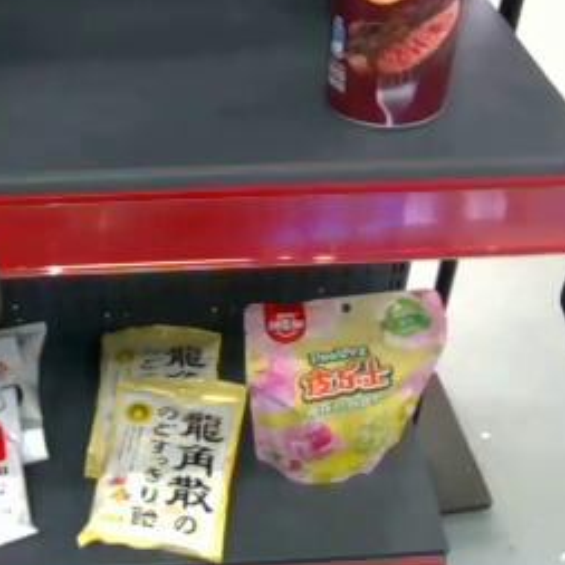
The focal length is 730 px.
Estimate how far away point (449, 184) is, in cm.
36.2
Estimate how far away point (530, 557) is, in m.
1.269
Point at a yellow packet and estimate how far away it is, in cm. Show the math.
Position in the image: (161, 490)
Endpoints: (109, 457), (230, 476)
Span in pixels = √((230 - 109)² + (476 - 457)²) = 122 px
Physical span ≈ 12.3 cm
Depth = focal length · physical span / span in pixels = 730 · 12.3 / 122 = 73.6 cm
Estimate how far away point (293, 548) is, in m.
0.698
